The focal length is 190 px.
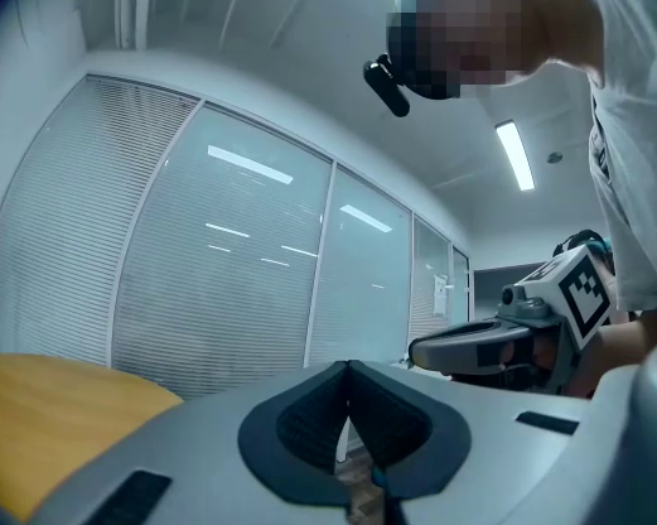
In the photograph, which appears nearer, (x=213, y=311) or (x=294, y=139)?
(x=213, y=311)

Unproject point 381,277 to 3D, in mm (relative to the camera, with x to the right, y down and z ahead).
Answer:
(458, 125, 1602)

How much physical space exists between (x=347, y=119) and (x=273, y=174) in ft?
3.761

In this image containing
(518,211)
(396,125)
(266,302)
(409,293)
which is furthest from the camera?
(518,211)

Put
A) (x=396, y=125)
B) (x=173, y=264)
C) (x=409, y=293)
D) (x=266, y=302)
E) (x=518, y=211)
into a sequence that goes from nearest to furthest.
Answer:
(x=173, y=264)
(x=266, y=302)
(x=409, y=293)
(x=396, y=125)
(x=518, y=211)

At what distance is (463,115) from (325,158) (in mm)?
1952

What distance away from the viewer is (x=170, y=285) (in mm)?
821

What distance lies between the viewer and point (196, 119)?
3.087 ft

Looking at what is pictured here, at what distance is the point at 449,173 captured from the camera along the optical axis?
2.666m

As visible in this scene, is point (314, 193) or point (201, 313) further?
point (314, 193)

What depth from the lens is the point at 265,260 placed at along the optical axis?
3.636 ft

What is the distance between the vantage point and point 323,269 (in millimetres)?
1303

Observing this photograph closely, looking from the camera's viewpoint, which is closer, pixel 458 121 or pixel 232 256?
pixel 232 256

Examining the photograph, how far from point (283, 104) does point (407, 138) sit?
1.766 m

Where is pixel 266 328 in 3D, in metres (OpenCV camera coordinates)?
(-0.362, 0.380, 1.051)

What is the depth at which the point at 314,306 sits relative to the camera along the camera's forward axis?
1.223 metres

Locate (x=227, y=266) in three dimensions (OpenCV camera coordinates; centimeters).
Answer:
(-55.1, 2.1, 98.9)

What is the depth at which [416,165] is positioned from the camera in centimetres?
232.6

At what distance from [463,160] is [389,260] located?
228.2 cm

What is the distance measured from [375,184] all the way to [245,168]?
1.149 meters

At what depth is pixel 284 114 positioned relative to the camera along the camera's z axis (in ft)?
4.254

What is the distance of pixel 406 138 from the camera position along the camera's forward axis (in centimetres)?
222.2

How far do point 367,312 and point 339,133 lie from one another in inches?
64.37
